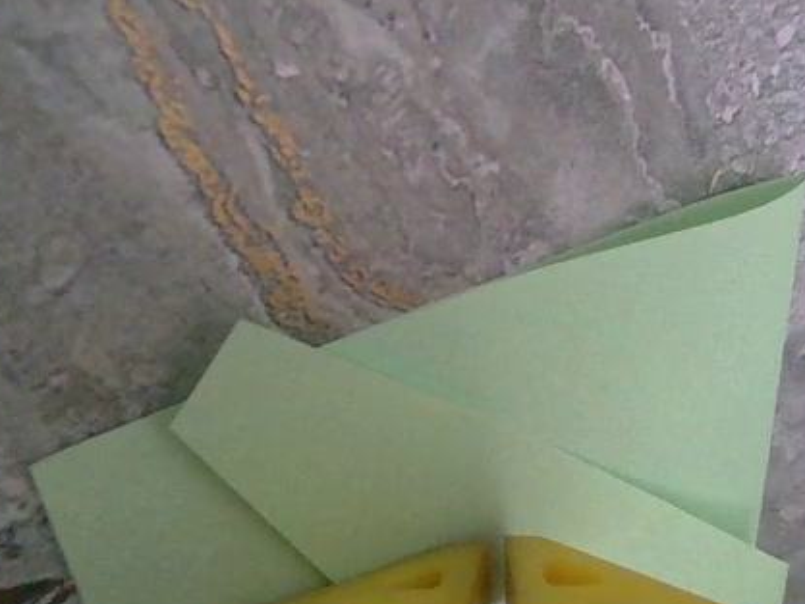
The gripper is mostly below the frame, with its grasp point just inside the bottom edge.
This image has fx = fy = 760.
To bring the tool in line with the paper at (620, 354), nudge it right.
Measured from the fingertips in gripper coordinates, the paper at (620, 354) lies 1.7 cm to the right, 2.4 cm up and 1.4 cm forward.
